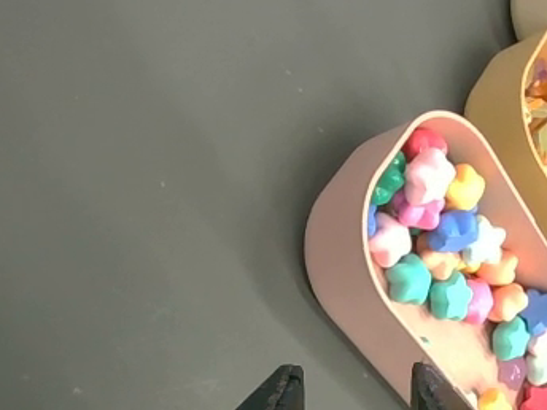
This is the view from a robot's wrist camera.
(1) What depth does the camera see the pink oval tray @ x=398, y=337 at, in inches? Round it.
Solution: 9
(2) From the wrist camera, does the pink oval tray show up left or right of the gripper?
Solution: right
